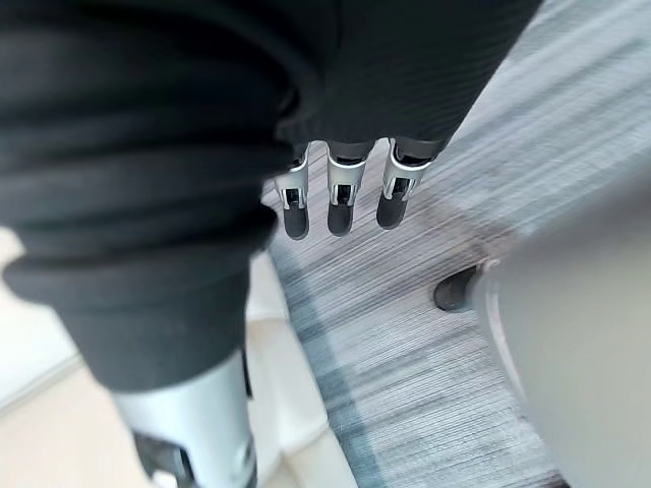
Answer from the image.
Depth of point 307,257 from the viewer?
About 0.647 metres

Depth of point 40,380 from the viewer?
About 0.326 metres

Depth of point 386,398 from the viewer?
About 0.571 metres

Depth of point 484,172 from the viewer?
About 0.533 metres

